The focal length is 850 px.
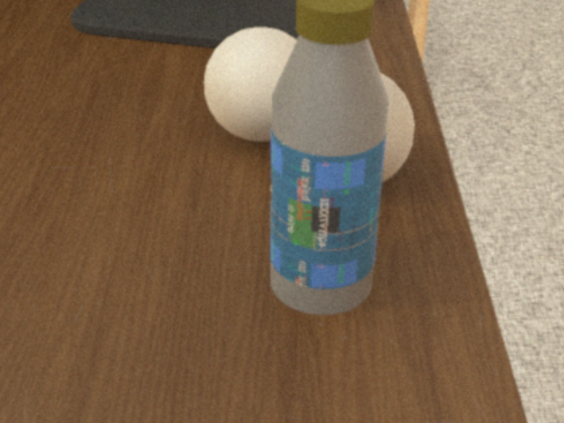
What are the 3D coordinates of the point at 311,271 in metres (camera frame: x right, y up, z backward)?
(0.013, -0.026, -0.371)

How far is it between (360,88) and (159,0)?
1.249ft

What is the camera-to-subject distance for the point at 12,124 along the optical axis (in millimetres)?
521

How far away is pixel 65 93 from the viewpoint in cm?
55.6

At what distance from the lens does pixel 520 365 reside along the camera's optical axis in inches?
56.41

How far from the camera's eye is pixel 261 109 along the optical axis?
469 mm

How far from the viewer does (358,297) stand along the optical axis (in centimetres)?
38.7

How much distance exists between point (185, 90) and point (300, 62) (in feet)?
0.804

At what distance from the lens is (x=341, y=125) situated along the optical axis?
32.8 centimetres

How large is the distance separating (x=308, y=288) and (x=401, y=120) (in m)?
0.110

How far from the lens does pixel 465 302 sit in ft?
1.288

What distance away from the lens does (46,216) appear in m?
0.443

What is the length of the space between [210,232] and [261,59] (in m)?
0.102

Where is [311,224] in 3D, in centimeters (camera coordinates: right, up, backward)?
(1.2, -0.5, -35.6)
